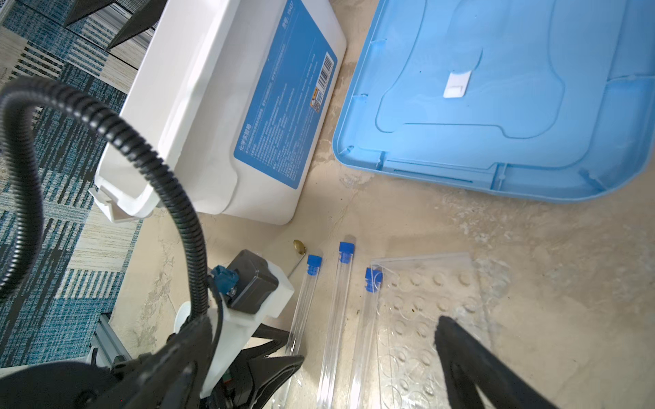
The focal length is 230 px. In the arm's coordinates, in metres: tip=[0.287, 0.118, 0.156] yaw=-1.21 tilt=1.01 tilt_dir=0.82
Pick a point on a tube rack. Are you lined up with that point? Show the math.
Tube rack: at (425, 294)
Going straight down, the gripper lands at: (414, 318)
Error right in the image ≈ 0.012 m
Error up in the image ≈ 0.018 m
Image right, in the arm's axes = (cos(yaw), sin(yaw)) = (cos(-1.21), sin(-1.21)) = (0.353, -0.936)
Image up, in the arm's axes = (-sin(yaw), cos(yaw)) = (0.936, 0.353)
Move = error right * image right + error up * image up = 0.012 * (0.353, -0.936) + 0.018 * (0.936, 0.353) = (0.021, -0.005) m
New position = tip + move = (0.287, 0.118) + (0.021, -0.005) = (0.308, 0.113) m
Distance to move = sqrt(0.021^2 + (-0.005)^2) = 0.022 m
Lined up (within 0.02 m)? 0.022 >= 0.02, so no
